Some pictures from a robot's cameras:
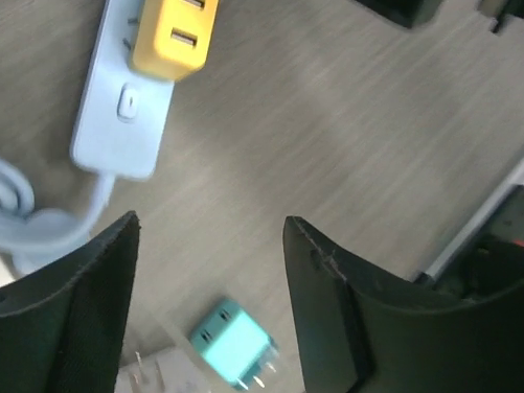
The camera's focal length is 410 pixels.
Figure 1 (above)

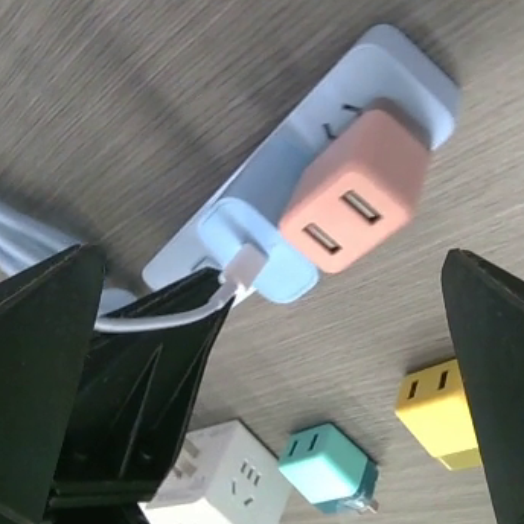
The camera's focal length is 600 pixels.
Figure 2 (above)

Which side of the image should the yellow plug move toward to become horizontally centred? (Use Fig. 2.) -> left
